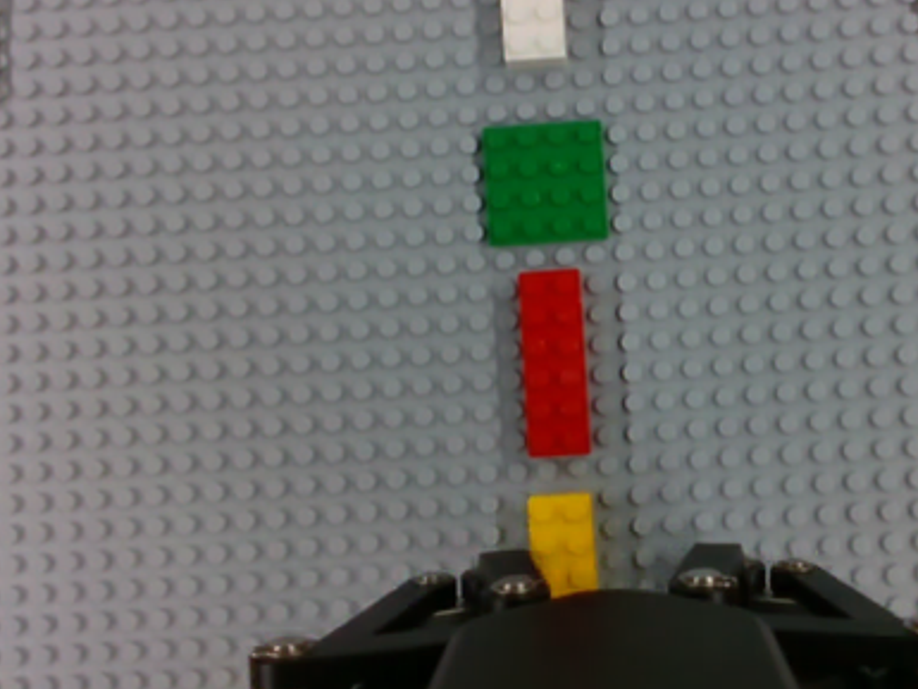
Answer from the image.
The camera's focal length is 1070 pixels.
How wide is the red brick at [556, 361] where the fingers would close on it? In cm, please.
1.6 centimetres.

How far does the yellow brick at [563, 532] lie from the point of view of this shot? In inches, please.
10.7 inches.

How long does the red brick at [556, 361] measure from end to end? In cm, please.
4.7 centimetres.

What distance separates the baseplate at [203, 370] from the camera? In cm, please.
28.4 centimetres.

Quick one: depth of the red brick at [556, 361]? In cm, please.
27.4 centimetres.

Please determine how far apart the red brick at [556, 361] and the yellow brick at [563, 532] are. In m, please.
0.043 metres.

